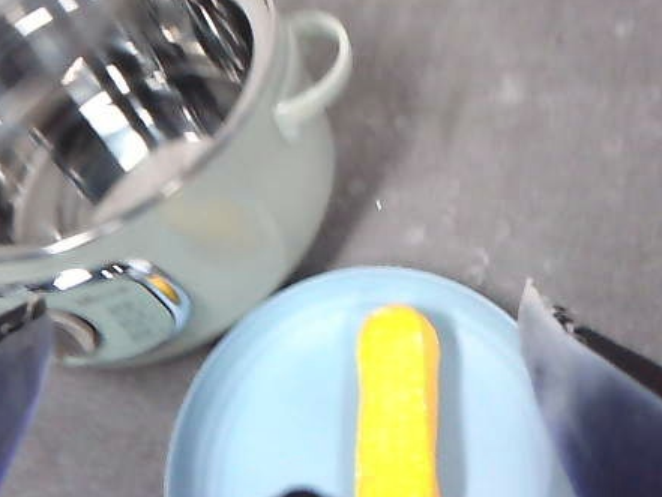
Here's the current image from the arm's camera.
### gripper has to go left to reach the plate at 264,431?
Yep

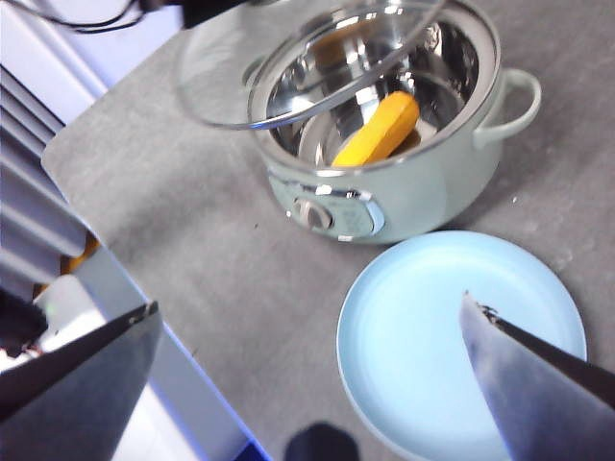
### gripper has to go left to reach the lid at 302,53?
Yep

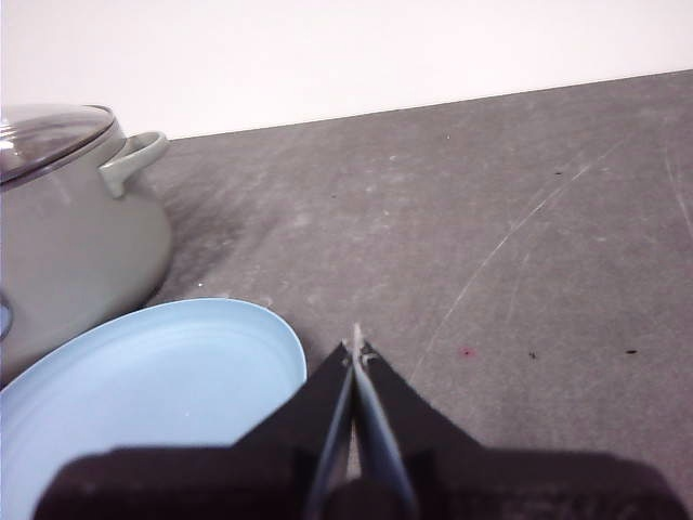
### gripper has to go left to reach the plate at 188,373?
Yep

